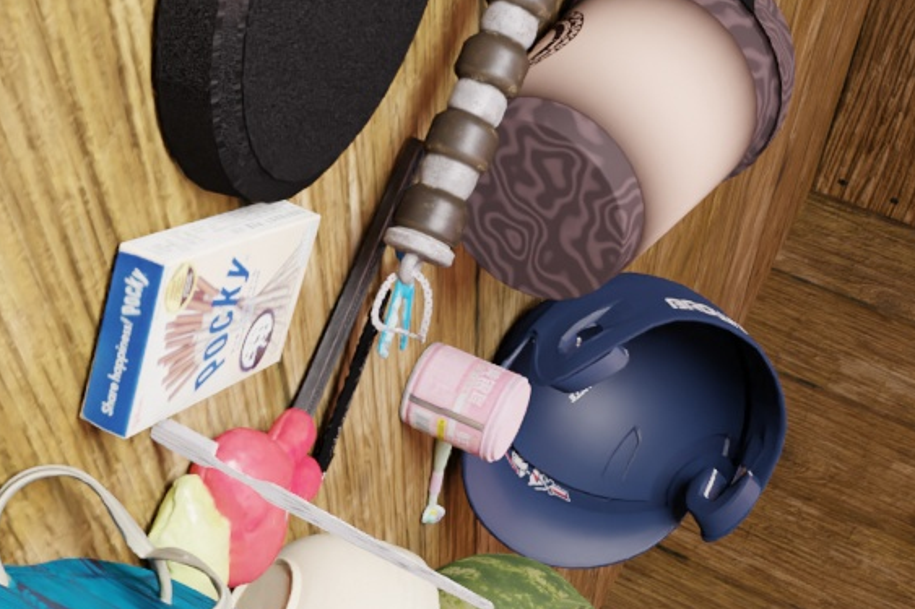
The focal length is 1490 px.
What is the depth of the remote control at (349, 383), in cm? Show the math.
Edge pixels: (371, 319), (317, 465)
Actual span across the view ≈ 9.6 cm
Span in the image = sqrt((371 - 317)^2 + (465 - 319)^2) = 156 px
Depth = focal length * actual span / span in the image = 1490 * 9.6 / 156 = 91.7 cm
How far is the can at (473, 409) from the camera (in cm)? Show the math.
Edge pixels: (409, 378), (521, 425)
Actual span across the view ≈ 8.9 cm
Span in the image = sqrt((521 - 409)^2 + (425 - 378)^2) = 121 px
Depth = focal length * actual span / span in the image = 1490 * 8.9 / 121 = 109.6 cm
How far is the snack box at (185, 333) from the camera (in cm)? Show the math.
Edge pixels: (83, 419), (319, 218)
Actual span across the view ≈ 14.2 cm
Span in the image = sqrt((319 - 83)^2 + (419 - 218)^2) = 310 px
Depth = focal length * actual span / span in the image = 1490 * 14.2 / 310 = 68.3 cm
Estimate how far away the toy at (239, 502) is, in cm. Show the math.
Edge pixels: (215, 437), (263, 572)
Actual span across the view ≈ 7.6 cm
Span in the image = sqrt((263 - 215)^2 + (572 - 437)^2) = 143 px
Depth = focal length * actual span / span in the image = 1490 * 7.6 / 143 = 79.2 cm
